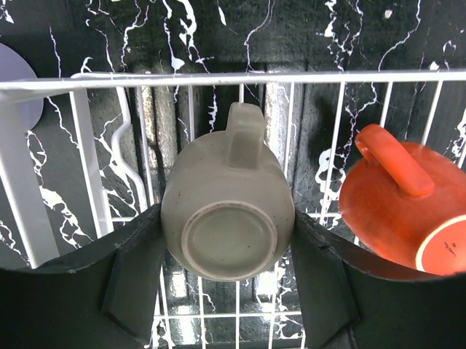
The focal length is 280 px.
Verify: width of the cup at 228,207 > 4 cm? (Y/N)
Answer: Y
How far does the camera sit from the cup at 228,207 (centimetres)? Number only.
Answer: 11.2
